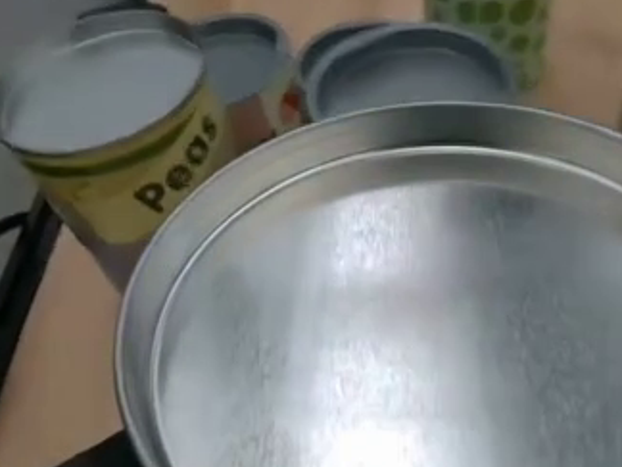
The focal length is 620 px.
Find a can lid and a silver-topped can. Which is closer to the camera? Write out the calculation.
Can lid: pixel (98, 83), depth ~ 19.3 cm
Silver-topped can: pixel (242, 41), depth ~ 27.1 cm
Depths: 19.3 < 27.1
Closer to the camera: can lid
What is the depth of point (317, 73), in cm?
20.0
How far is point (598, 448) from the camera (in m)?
0.075
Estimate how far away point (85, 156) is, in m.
0.170
